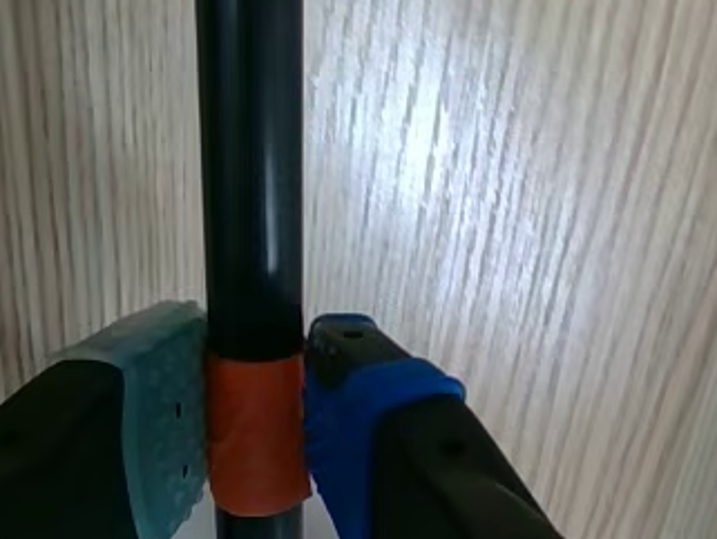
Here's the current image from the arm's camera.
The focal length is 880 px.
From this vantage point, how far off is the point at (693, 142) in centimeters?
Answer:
Around 17.6 cm.
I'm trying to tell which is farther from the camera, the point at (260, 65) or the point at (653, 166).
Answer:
The point at (653, 166).
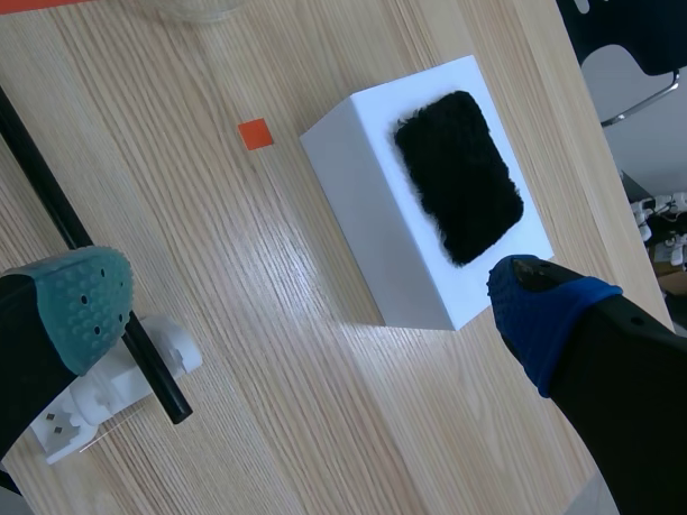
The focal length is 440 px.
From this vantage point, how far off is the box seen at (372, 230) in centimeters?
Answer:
Around 29.1 cm.
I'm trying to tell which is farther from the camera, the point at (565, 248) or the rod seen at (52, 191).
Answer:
The point at (565, 248).
